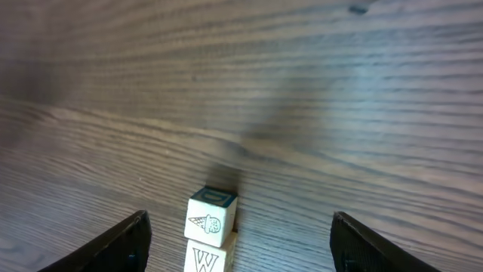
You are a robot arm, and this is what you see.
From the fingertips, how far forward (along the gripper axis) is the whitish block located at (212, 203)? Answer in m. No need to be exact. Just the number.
0.07
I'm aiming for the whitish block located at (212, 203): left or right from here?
left
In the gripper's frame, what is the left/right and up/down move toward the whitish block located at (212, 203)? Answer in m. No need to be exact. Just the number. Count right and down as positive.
-0.02, 0.04
